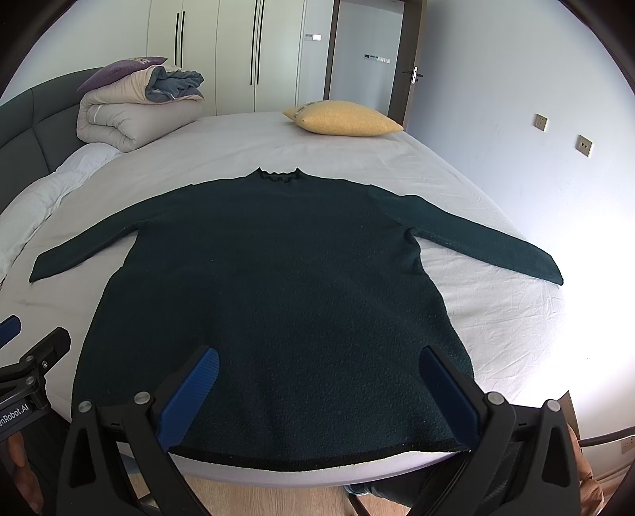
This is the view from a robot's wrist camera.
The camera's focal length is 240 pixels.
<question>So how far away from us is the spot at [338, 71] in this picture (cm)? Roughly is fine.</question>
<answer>approximately 232cm</answer>
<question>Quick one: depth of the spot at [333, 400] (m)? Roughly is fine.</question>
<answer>approximately 0.20m</answer>
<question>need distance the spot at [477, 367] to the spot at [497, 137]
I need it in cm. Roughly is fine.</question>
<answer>approximately 193cm</answer>
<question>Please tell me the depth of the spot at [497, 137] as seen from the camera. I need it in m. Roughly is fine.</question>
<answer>approximately 1.24m</answer>
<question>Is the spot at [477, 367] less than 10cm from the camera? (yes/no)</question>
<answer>no</answer>
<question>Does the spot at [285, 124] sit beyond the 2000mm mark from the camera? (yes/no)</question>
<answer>no</answer>
